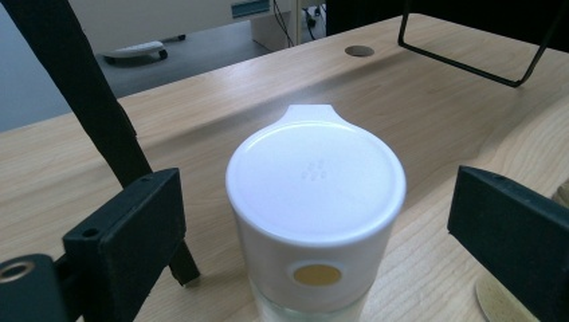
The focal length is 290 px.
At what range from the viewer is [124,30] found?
1.314m

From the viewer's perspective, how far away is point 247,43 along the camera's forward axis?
84.46 inches

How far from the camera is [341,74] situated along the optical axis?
500mm

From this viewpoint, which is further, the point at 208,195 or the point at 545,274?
the point at 208,195

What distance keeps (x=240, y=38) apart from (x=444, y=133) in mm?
2152

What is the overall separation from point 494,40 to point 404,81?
0.273 meters

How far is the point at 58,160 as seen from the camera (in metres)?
0.363

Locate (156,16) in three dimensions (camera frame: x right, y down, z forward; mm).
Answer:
(-596, -674, 1345)

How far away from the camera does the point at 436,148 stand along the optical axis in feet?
1.149

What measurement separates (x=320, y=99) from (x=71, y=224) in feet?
1.130

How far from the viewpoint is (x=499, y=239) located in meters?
0.078

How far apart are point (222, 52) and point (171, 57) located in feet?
1.168

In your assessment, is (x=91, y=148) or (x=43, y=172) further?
(x=91, y=148)

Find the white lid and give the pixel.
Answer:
[316,176]

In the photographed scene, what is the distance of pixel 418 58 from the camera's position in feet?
1.757

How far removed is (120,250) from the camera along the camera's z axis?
2.45 inches

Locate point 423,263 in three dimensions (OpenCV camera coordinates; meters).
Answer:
(0.116, 0.085, 0.243)

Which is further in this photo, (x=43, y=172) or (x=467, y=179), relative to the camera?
(x=43, y=172)
